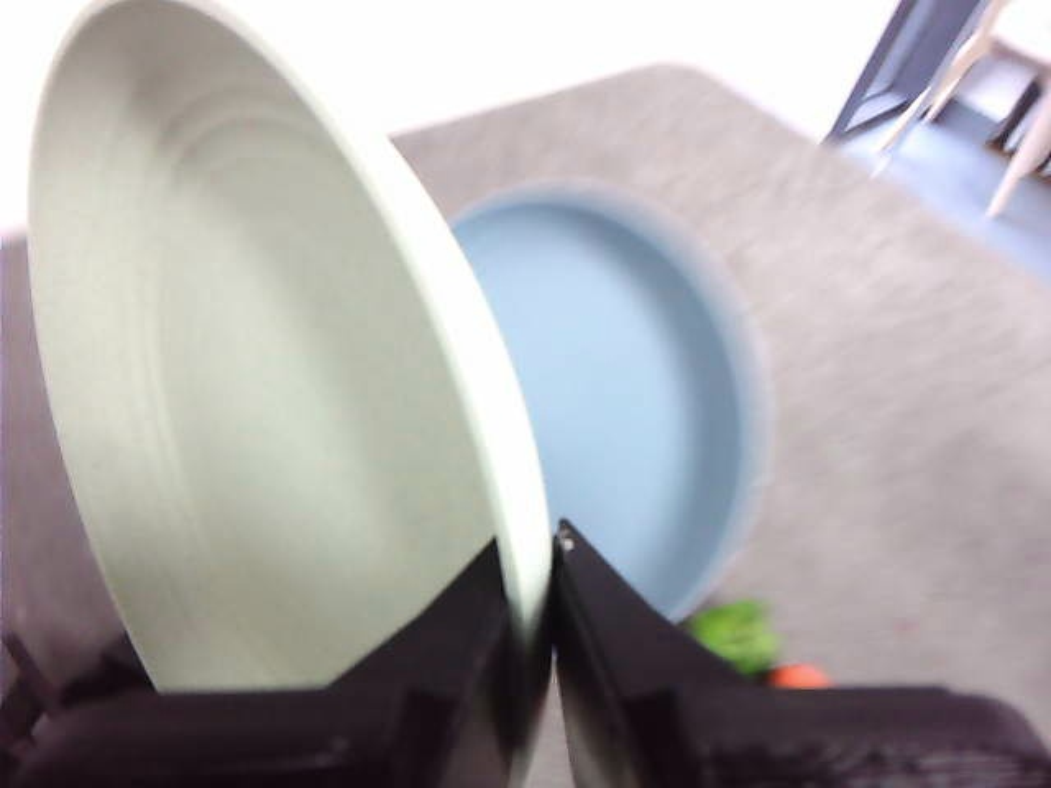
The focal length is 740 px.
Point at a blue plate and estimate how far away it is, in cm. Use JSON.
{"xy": [642, 445], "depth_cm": 31.8}
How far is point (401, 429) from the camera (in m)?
0.156
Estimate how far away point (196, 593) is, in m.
0.217
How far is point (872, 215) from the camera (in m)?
0.705
